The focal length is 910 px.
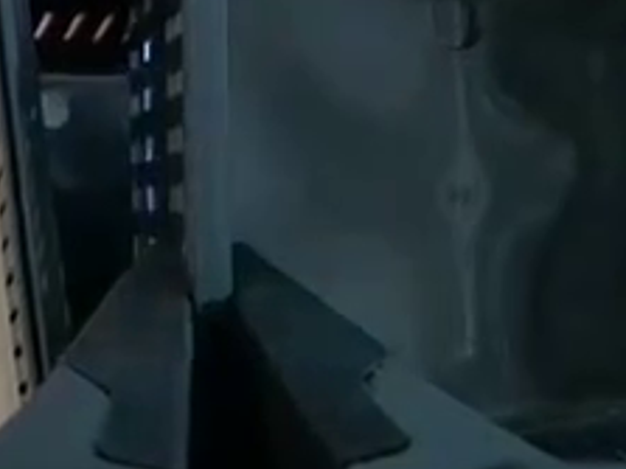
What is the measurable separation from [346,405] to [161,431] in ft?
0.05

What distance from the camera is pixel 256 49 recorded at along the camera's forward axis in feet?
0.60

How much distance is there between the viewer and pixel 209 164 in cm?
9.9

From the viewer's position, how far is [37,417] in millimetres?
65

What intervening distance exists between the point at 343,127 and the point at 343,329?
0.11m

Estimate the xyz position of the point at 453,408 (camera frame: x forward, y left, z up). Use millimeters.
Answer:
(74, -10, -13)

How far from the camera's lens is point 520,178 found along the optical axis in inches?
8.65

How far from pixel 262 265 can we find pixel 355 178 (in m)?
0.09

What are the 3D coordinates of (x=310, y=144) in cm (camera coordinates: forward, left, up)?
(19.0, 0.1, 1.9)

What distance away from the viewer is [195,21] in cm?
10.1

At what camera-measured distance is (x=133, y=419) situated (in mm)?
67

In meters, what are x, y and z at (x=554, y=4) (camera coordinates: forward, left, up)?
(0.228, -0.056, 0.055)

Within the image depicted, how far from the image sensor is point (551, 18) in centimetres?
22.7

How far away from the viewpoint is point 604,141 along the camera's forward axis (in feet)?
0.77

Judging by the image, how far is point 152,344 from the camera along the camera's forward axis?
81 mm
